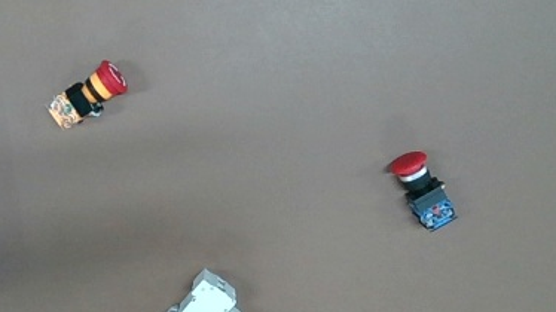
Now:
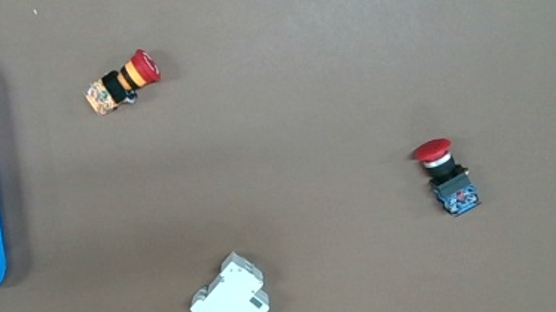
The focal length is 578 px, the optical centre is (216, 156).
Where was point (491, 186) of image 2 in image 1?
[468, 199]
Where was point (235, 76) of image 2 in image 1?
[205, 88]
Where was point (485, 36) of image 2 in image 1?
[461, 46]
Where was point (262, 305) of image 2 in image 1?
out of view
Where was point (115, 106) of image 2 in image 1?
[79, 119]
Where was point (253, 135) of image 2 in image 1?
[224, 149]
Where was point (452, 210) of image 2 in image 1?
[428, 224]
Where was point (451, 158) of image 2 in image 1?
[427, 171]
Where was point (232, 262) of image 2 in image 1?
[204, 280]
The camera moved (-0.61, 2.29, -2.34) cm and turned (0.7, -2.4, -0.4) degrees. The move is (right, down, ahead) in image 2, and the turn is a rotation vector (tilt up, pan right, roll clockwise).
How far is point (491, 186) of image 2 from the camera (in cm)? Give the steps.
In image 1: (468, 199)
Lens distortion: small
With the camera's turn undone = (468, 199) rotated by (-0.7, 2.4, 0.4) degrees = (497, 209)
Shift in y = 209 − 186 = 23 px
Pixels from centre = 209 − 156 = 53 px
Depth = (focal length × move down − pixels from centre × move ahead) / shift = (578 × 2.29 − 53 × (-2.34)) / 23 = (1323.62 − (-124.02)) / 23 = 1447.64 / 23 = 62.9 cm
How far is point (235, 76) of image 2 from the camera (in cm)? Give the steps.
In image 1: (205, 88)
Lens distortion: small
With the camera's turn undone = (205, 88) rotated by (-0.7, 2.4, 0.4) degrees = (230, 95)
Shift in y = 95 − 76 = 19 px
Pixels from centre = 95 − 156 = -61 px
Depth = (focal length × move down − pixels from centre × move ahead) / shift = (578 × 2.29 − (-61) × (-2.34)) / 19 = (1323.62 − 142.74) / 19 = 1180.88 / 19 = 62.2 cm
